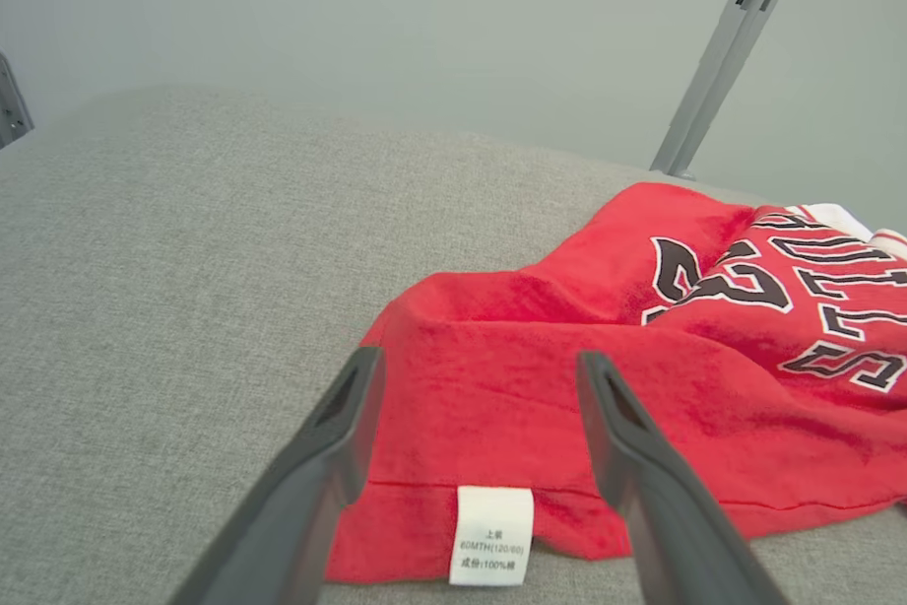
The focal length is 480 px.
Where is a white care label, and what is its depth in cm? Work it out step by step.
Pixel: (494, 508)
Edge pixels: (487, 585), (497, 488)
Apparent size = √((497 - 487)² + (585 - 488)²) = 98 px
Actual size ≈ 2.9 cm
Depth = focal length × actual size / apparent size = 480 × 2.9 / 98 = 14.2 cm
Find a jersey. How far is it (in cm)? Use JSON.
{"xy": [779, 366], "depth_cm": 21.9}
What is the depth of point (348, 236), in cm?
25.9
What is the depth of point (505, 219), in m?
0.297
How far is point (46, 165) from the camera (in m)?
0.272
